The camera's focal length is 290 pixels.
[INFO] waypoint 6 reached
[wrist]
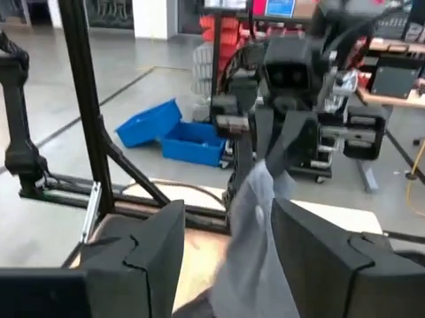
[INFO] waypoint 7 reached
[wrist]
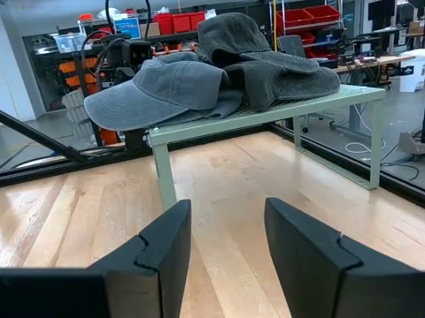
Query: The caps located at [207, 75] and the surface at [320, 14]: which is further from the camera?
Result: The surface at [320, 14].
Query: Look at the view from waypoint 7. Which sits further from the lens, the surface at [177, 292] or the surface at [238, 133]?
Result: The surface at [238, 133].
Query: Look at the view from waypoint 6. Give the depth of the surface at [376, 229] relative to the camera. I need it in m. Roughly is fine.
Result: Roughly 0.8 meters.
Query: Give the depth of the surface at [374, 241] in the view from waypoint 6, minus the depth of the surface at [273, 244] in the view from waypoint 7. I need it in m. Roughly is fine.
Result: 0.6 meters.
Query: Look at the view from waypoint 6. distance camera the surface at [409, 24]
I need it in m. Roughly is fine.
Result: Roughly 4.7 meters.
